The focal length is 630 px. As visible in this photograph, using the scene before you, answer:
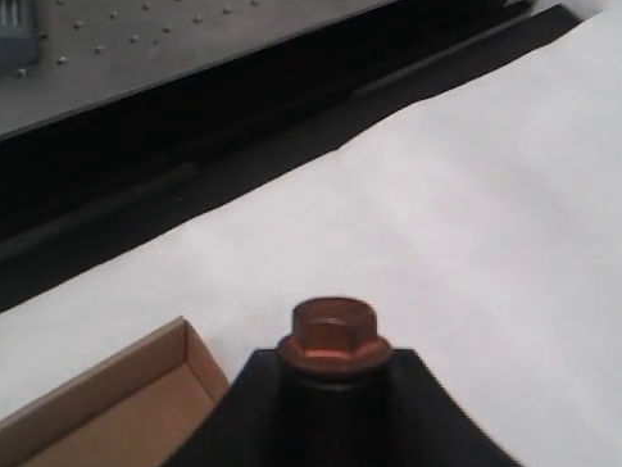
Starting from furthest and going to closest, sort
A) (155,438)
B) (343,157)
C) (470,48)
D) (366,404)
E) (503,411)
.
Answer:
(470,48)
(343,157)
(503,411)
(155,438)
(366,404)

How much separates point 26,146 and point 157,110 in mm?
80

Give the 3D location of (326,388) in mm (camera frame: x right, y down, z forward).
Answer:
(2, 24, 99)

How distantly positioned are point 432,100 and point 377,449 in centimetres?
43.9

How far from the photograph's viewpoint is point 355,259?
1.370 ft

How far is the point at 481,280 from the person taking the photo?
1.406 ft

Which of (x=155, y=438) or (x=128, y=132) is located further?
(x=128, y=132)

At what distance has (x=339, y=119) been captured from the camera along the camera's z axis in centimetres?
48.2

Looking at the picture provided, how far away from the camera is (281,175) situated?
1.453 ft

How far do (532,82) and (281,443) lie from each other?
51.6 centimetres

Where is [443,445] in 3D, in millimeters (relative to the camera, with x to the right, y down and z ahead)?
(17, 27, 82)

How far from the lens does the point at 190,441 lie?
8.5 cm

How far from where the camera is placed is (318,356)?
0.10 meters

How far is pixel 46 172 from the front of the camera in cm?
37.6

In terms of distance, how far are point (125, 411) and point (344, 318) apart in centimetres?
26.7

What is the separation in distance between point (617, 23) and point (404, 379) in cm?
63.2

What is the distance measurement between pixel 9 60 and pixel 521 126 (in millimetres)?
375

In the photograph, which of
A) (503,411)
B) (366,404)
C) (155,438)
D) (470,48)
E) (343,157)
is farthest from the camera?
(470,48)

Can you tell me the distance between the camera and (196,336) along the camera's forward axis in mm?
319

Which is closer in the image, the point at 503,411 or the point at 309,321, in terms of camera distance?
the point at 309,321

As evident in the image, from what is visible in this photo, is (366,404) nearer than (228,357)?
Yes

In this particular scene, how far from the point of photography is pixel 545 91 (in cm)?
54.7

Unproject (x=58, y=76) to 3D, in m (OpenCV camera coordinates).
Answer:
(-0.149, -0.093, 0.380)
